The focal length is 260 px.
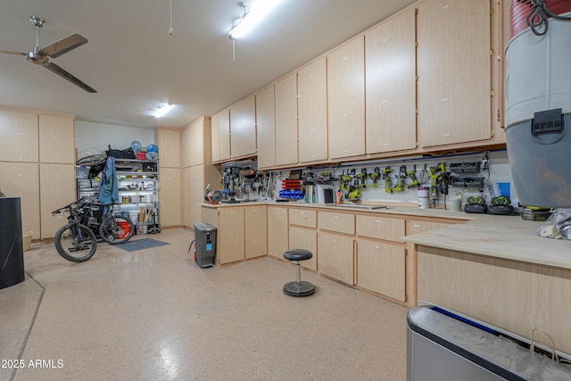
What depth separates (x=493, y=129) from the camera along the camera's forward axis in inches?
87.1

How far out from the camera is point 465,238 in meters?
1.27

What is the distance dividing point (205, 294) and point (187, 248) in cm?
249

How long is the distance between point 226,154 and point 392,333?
4943 millimetres

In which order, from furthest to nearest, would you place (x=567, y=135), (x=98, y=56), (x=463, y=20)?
(x=98, y=56) > (x=463, y=20) > (x=567, y=135)

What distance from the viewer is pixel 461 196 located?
2701 millimetres

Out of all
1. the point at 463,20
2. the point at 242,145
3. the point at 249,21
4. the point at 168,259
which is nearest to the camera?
the point at 463,20

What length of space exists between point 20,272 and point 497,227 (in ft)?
17.2

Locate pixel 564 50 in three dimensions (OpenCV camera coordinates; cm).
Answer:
(97, -49, 89)

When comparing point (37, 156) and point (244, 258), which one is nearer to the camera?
point (244, 258)

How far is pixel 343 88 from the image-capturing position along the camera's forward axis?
3428 mm

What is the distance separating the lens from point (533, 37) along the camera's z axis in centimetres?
96

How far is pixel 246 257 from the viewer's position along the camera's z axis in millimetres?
4305

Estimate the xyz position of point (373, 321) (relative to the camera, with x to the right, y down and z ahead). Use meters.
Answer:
(0.82, 1.22, 2.38)

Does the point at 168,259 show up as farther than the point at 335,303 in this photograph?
Yes

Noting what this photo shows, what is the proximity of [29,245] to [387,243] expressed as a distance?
6888mm

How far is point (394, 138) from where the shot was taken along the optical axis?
289cm

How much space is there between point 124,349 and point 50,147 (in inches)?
245

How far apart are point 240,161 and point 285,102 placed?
2.00m

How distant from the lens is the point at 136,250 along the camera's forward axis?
518 centimetres

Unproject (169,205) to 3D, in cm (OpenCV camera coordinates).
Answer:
(-342, 45, 759)

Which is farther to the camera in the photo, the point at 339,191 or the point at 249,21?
the point at 339,191

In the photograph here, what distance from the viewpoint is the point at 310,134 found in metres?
3.93
